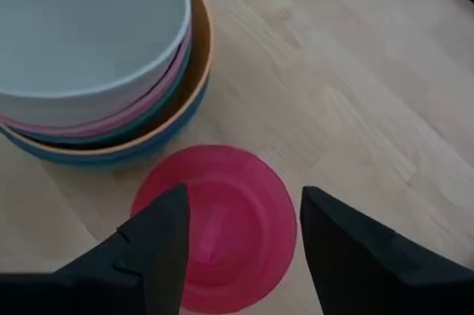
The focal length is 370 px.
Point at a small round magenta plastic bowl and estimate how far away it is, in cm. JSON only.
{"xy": [215, 224], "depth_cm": 30.1}
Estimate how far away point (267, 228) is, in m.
0.298
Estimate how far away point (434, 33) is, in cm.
39.7
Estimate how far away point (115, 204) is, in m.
0.305
